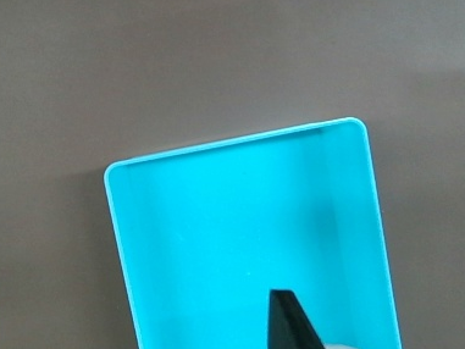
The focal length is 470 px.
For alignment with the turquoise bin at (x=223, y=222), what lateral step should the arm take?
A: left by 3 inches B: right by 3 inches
B

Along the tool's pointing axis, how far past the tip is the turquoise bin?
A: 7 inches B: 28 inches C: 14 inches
C

